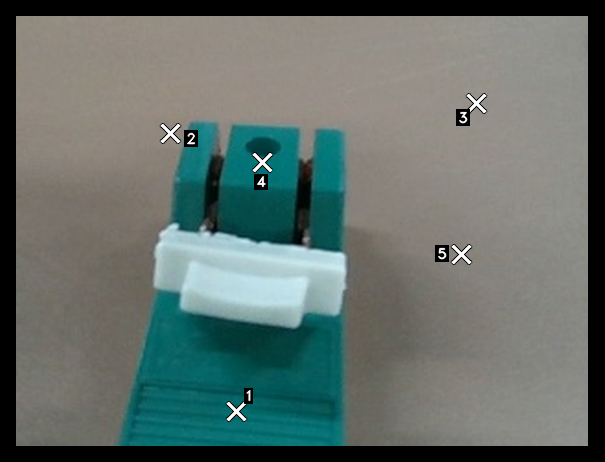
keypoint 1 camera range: 13.9 centimetres.
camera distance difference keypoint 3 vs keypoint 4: 12.4 centimetres.
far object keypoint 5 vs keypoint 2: Keypoint 2.
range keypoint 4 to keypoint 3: 15.1 centimetres.
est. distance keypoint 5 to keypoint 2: 11.7 centimetres.
